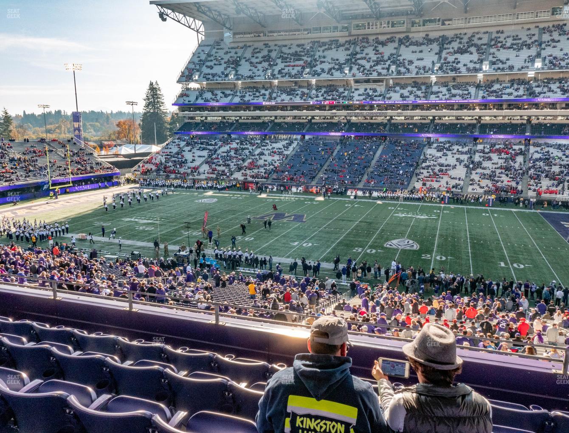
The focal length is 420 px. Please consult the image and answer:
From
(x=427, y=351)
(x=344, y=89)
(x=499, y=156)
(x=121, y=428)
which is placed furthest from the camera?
(x=344, y=89)

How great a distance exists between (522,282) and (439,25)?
5254 cm

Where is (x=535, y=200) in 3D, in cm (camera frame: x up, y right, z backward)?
(145, 2232, -3719)

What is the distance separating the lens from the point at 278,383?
232 centimetres

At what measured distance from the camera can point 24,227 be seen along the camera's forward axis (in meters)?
27.3

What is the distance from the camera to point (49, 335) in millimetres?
5633

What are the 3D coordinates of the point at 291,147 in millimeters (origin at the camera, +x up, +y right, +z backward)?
(9028, 866, -55094)

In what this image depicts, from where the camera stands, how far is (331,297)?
1602 cm

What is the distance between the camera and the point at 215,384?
387cm

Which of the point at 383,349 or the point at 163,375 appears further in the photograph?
the point at 383,349

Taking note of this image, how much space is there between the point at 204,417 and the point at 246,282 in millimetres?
14228

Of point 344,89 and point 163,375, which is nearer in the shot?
point 163,375

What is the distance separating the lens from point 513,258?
23.3 metres

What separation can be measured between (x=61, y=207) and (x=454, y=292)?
3353 centimetres

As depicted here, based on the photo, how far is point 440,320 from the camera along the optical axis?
12906 mm

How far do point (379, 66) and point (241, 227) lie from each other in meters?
41.5

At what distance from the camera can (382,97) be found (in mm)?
57562

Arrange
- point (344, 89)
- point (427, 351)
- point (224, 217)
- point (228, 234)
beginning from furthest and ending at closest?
point (344, 89) → point (224, 217) → point (228, 234) → point (427, 351)

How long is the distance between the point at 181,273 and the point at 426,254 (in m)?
13.7

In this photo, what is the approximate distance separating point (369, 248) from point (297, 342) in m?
20.3

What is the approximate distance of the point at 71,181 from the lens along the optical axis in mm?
46219

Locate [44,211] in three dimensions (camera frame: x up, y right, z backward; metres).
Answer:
(0.45, -20.35, -35.47)
